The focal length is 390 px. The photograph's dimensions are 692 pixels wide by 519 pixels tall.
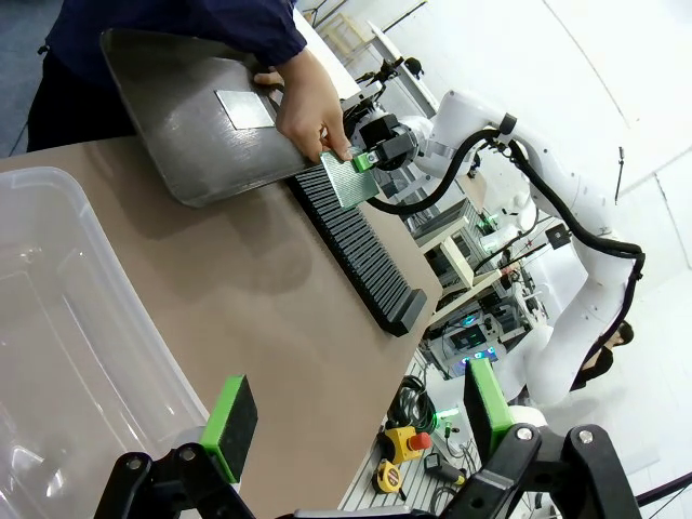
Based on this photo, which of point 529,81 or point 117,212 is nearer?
point 117,212

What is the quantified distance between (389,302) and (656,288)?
3696mm

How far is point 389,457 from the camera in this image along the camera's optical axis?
797mm

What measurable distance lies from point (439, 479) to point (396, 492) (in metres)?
0.206

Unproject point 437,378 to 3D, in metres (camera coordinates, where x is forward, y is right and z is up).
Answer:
(1.139, 0.279, -0.346)

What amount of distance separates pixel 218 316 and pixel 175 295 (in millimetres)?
65

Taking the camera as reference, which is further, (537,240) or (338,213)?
(537,240)

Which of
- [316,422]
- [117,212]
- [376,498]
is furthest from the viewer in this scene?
[376,498]

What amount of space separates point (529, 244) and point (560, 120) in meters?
1.208

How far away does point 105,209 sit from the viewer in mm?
409

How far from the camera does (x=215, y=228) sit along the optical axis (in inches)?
21.72

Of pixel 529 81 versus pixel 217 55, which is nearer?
pixel 217 55

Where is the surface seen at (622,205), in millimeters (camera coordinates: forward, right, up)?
(2971, 2560, 549)

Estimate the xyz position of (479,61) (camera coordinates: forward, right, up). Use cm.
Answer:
(308.4, 121.3, 185.2)

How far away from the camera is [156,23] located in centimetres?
47.7

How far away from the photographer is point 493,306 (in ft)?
10.140

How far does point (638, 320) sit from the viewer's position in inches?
116.34

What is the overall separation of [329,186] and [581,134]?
124.69 inches

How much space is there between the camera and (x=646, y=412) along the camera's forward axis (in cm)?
235.8

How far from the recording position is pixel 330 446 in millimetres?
526

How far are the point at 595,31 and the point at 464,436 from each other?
3.606 m

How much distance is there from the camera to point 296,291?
63.8cm

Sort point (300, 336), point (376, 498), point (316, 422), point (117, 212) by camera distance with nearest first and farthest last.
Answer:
point (117, 212)
point (316, 422)
point (300, 336)
point (376, 498)
